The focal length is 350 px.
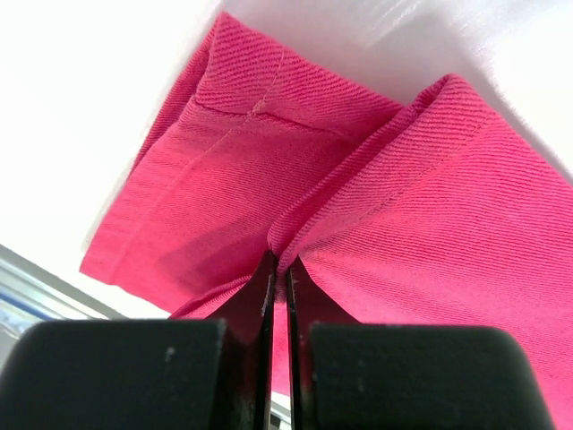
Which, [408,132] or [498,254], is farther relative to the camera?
[498,254]

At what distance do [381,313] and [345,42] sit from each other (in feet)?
0.415

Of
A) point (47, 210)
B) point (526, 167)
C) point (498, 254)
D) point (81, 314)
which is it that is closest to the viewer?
point (526, 167)

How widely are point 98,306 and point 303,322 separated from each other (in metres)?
0.257

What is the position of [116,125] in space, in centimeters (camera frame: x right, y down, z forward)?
(-7.3, -3.9, 14.9)

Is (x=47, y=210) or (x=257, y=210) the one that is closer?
(x=257, y=210)

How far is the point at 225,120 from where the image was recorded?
0.409 feet

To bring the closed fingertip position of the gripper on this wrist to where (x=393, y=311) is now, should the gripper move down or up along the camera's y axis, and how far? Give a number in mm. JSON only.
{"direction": "down", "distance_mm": 29}

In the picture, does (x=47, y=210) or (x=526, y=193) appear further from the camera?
(x=47, y=210)

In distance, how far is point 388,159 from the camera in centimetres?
11.4

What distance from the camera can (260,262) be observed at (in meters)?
0.129

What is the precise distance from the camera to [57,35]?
12.6cm

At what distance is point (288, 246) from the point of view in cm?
14.0

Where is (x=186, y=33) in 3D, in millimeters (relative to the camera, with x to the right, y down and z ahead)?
(-34, -61, 116)

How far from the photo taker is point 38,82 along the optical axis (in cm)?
14.2

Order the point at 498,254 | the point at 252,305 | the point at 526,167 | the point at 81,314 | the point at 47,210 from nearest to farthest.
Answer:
the point at 252,305 < the point at 526,167 < the point at 498,254 < the point at 47,210 < the point at 81,314

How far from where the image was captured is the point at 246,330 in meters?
0.072

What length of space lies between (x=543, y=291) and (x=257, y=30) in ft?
0.496

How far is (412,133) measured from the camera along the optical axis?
0.108 m

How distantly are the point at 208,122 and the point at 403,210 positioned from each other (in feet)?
0.257

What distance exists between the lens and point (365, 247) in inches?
5.58

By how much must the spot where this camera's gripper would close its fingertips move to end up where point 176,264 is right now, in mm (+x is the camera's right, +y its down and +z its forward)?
(-57, 8, 43)

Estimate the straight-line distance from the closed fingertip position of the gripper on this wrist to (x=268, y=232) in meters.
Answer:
0.014

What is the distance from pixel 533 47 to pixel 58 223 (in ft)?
0.784

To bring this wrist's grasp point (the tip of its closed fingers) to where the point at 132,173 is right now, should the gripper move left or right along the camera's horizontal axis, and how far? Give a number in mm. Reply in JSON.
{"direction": "left", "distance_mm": 64}

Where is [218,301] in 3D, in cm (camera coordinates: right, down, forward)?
(-3.6, 4.3, 18.1)

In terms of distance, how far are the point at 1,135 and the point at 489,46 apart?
0.677ft
